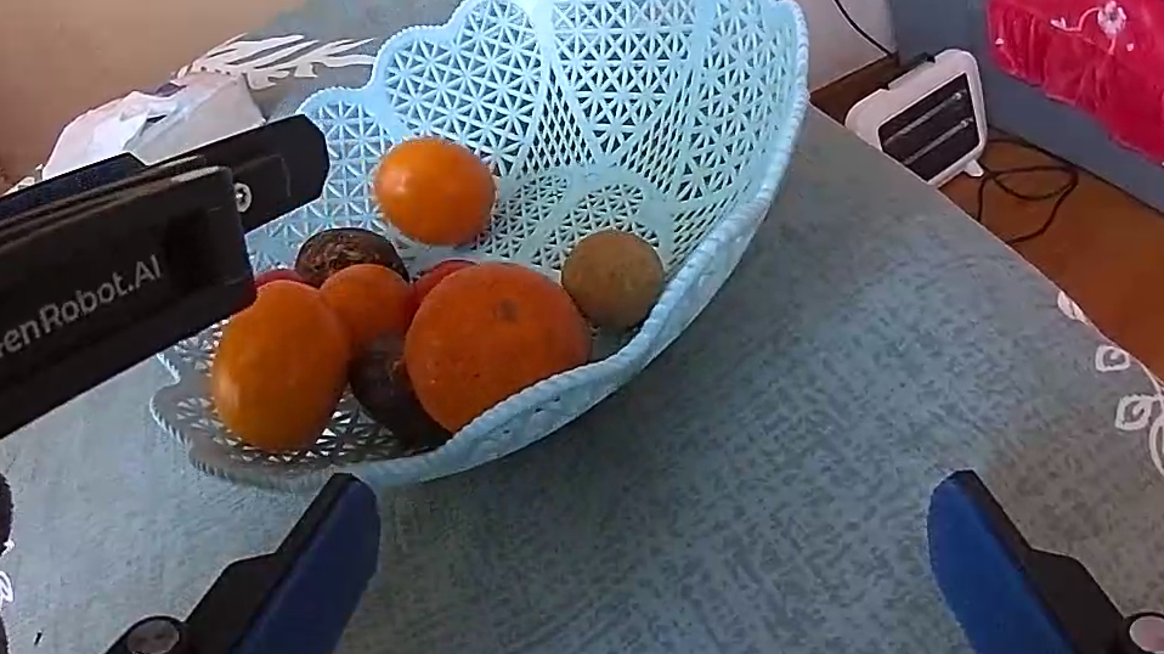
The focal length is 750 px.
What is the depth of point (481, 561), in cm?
16.3
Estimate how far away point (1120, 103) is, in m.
1.038
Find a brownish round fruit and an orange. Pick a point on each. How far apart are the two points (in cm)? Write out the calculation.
Brownish round fruit: at (614, 277), depth ≈ 18.9 cm
Orange: at (434, 190), depth ≈ 23.4 cm
Offset in the image plane ≈ 6.7 cm
Depth offset = 23.4 − 18.9 = 4.5 cm
Straight-line distance = √(offset in the image plane² + depth offset²) = √(6.7² + 4.5²) = 8.1 cm
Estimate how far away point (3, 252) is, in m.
0.064
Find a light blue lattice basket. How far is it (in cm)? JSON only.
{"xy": [656, 68], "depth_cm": 25.3}
